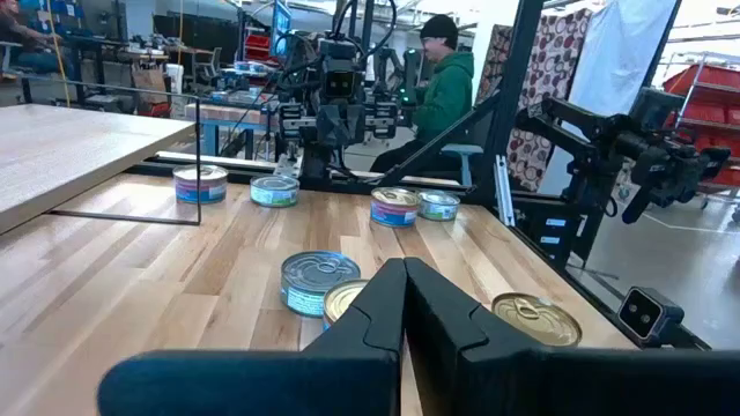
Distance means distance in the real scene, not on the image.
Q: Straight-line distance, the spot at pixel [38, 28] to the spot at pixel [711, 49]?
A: 19.8 feet
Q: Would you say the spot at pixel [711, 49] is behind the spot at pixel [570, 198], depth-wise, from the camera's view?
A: yes
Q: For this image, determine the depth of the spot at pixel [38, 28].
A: 11.1 feet
